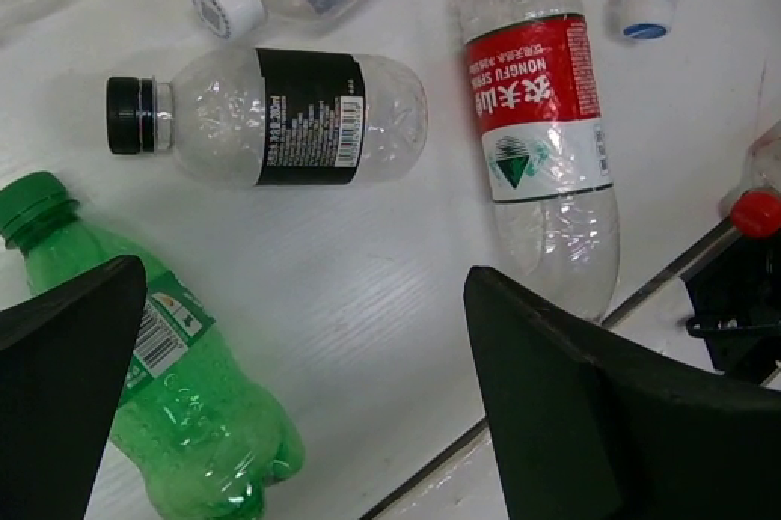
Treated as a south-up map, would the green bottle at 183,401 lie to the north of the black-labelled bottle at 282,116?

Yes

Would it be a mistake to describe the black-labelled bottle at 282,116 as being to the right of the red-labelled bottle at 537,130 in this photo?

Yes

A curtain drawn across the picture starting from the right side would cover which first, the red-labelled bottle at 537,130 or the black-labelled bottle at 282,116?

The red-labelled bottle

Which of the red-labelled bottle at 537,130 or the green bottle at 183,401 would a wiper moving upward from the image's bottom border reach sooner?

The green bottle

